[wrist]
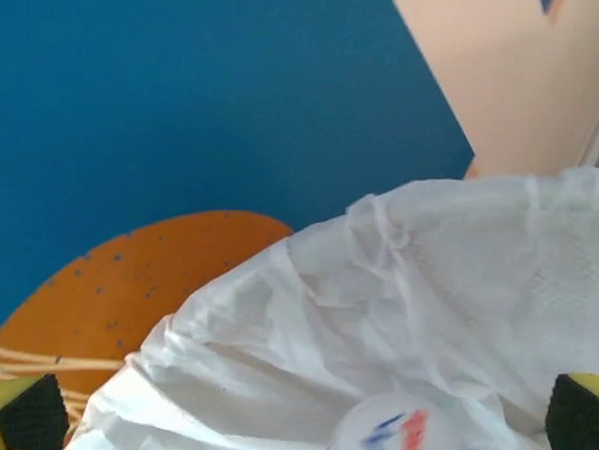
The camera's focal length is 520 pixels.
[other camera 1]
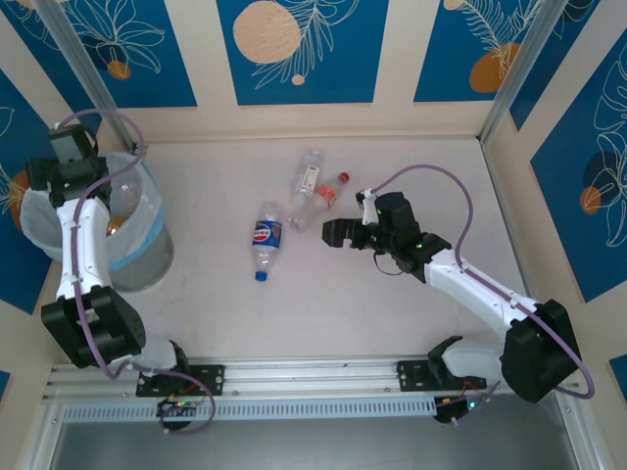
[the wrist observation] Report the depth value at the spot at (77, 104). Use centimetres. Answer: The range from the camera to the spot at (77, 104) is 14 cm.
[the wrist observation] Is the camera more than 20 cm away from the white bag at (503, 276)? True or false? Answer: false
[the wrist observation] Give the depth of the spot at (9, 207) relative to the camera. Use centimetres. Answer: Seen from the camera, the spot at (9, 207) lies at a depth of 13 cm.
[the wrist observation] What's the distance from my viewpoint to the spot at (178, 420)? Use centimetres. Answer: The spot at (178, 420) lies at roughly 16 cm from the camera.
